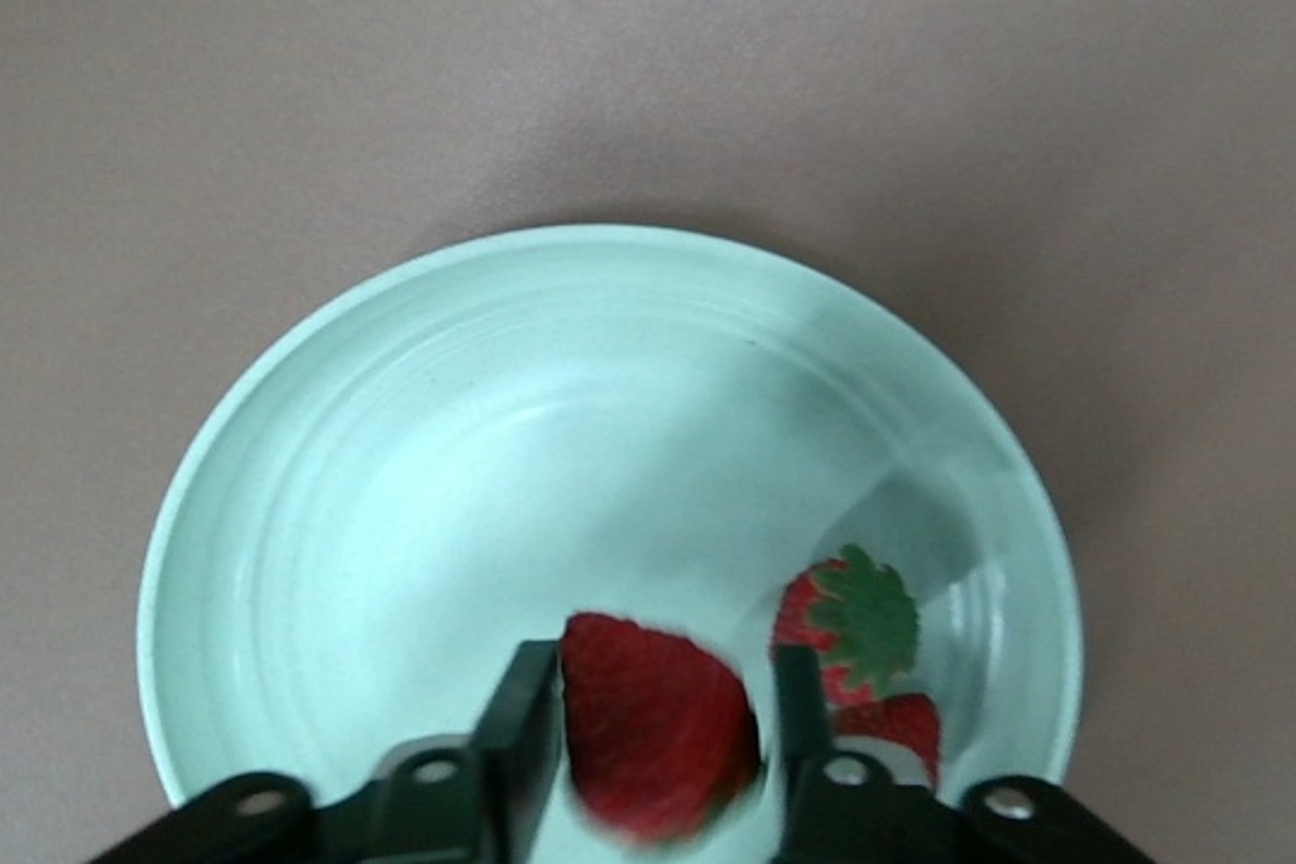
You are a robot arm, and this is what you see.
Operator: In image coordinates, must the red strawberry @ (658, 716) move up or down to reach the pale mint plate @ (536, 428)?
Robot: Up.
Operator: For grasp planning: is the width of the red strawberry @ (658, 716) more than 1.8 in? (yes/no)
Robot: No.
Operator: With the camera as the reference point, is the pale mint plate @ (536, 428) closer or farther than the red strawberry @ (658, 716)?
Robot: Farther.
